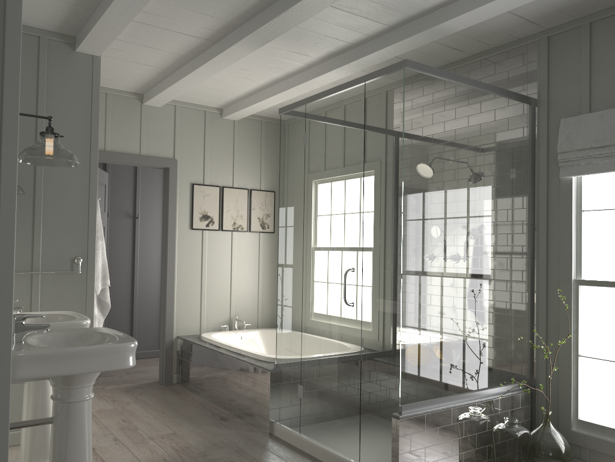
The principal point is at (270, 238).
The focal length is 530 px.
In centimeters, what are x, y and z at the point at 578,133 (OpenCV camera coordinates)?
(187, -64, 322)

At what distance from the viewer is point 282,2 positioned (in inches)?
121

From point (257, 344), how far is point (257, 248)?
1.03m

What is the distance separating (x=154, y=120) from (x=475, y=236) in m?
3.24

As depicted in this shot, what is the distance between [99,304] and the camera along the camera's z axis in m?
4.02

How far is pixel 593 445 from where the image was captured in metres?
3.13

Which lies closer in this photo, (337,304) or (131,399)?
(337,304)

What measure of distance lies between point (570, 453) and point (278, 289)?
2041 millimetres

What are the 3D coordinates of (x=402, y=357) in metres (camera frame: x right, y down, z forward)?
(0.71, 0.63, 2.85)

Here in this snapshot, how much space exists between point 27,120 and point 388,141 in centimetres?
238

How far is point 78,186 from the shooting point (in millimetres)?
3739

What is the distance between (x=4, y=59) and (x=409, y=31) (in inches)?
96.8

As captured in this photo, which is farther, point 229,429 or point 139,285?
point 139,285

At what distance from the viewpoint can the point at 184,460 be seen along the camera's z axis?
3301 millimetres

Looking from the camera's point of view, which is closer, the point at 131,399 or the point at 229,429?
the point at 229,429

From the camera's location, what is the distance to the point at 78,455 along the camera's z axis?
2351 millimetres

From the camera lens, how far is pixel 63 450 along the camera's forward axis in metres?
2.33

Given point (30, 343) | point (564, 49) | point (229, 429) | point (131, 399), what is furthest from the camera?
point (131, 399)

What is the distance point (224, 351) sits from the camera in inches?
176

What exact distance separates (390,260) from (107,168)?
4222 mm

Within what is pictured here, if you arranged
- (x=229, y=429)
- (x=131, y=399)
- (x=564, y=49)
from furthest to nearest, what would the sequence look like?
1. (x=131, y=399)
2. (x=229, y=429)
3. (x=564, y=49)

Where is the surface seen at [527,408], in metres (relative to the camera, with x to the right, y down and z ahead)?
(1.64, 1.08, 3.39)

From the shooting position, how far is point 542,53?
136 inches
